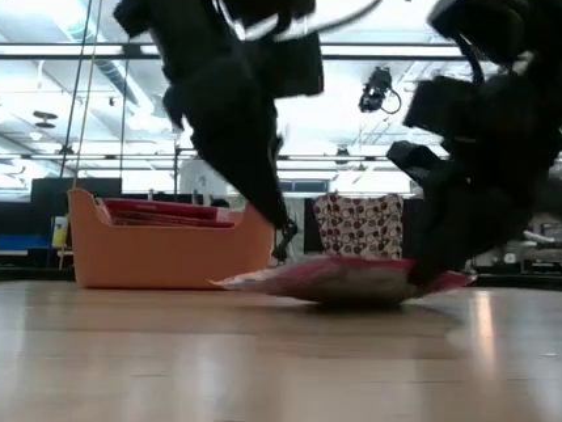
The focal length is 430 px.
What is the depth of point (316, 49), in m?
0.306
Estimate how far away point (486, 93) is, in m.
0.242
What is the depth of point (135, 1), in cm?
33.0
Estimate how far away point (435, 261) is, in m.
0.306
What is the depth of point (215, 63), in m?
0.241
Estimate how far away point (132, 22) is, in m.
0.346
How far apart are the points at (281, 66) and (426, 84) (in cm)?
10.0
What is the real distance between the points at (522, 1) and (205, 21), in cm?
20.7
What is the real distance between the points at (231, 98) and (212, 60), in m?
0.024
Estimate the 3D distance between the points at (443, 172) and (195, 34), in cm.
20.8
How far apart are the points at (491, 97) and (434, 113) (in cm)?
3.4
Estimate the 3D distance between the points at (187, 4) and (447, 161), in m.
0.223
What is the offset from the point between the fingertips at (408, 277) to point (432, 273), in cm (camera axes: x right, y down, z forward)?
1.6, -0.4, -0.6
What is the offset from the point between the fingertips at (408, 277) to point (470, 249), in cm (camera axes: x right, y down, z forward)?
3.9, -2.2, -1.6
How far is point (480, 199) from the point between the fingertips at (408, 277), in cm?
8.0
